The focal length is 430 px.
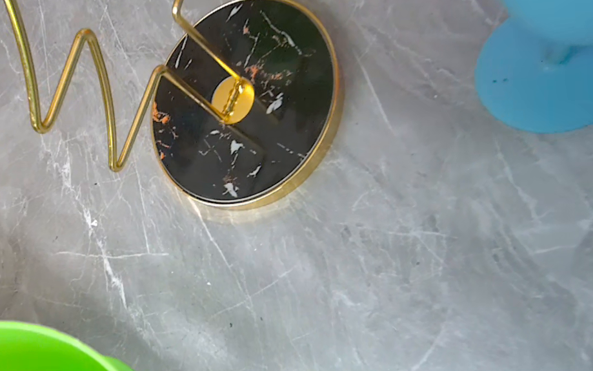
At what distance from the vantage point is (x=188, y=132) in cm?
35.0

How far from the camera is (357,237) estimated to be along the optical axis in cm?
32.0

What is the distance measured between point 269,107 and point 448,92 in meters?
0.113

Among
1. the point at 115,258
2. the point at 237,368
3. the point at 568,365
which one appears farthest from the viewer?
the point at 115,258

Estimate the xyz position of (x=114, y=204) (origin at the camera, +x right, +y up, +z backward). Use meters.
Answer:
(-0.171, -0.015, -0.384)

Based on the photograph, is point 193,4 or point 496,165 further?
point 193,4

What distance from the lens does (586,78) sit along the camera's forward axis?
0.994 feet

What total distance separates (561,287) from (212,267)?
21.4 cm

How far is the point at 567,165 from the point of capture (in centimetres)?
29.9

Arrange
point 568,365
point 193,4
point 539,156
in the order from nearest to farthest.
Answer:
point 568,365 < point 539,156 < point 193,4

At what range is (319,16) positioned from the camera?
1.176ft

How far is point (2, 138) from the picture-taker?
1.466ft

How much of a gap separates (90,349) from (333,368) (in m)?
0.240

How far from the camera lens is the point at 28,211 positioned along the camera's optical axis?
416 mm

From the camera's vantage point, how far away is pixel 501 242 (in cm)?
29.9

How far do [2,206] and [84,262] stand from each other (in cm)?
14.6

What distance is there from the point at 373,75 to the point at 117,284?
0.859 ft

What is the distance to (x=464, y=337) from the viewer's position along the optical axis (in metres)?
0.293

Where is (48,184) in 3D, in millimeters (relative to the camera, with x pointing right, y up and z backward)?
(-262, 4, -413)

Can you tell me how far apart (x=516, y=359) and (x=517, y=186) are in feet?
0.305

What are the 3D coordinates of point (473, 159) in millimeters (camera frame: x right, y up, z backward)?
(101, 13, -311)

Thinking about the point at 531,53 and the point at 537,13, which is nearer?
the point at 537,13

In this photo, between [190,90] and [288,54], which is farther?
[288,54]
